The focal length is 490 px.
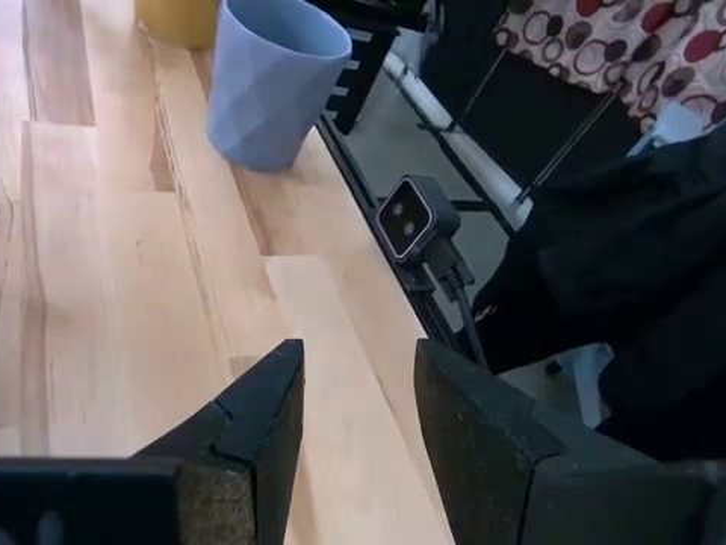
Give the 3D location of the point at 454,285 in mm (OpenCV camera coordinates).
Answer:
(58, 8, 322)

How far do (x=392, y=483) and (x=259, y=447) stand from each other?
0.205m

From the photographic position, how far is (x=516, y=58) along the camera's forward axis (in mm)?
2270

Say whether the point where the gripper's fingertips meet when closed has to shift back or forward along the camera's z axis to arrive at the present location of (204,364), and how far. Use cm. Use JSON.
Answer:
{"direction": "forward", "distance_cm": 13.2}

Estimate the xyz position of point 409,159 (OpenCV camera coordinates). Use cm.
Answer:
(20.2, -50.5, 222.8)

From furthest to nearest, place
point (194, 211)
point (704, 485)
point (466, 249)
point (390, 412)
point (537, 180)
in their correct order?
1. point (537, 180)
2. point (466, 249)
3. point (194, 211)
4. point (390, 412)
5. point (704, 485)

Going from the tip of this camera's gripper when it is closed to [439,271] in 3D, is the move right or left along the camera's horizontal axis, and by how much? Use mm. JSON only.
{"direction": "right", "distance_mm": 49}

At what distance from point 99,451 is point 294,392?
6.32 inches

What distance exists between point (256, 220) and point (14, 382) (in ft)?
0.567

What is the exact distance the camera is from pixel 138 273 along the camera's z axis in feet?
0.854

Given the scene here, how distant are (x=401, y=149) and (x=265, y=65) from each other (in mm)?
2028

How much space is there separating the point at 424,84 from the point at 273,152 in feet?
8.639

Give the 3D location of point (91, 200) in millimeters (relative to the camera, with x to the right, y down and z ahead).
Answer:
(-162, -43, 279)

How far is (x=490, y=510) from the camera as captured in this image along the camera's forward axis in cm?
7.2

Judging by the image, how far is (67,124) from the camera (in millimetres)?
312

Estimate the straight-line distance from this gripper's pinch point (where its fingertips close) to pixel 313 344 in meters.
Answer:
0.173

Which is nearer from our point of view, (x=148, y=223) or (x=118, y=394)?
(x=118, y=394)

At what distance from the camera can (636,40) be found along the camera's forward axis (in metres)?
1.856

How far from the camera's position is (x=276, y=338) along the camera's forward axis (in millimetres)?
272

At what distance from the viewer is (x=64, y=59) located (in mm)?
355

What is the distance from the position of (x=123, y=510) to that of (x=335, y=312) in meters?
0.268

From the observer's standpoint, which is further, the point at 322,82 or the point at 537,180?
the point at 537,180

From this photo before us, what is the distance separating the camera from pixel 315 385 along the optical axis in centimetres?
26.2

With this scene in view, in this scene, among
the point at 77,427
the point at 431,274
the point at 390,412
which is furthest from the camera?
the point at 431,274

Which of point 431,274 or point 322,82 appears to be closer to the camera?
point 322,82

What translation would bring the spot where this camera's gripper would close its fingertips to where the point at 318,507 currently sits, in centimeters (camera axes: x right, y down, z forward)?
(-2.1, 8.7, 11.1)

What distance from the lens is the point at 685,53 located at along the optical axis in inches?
66.92
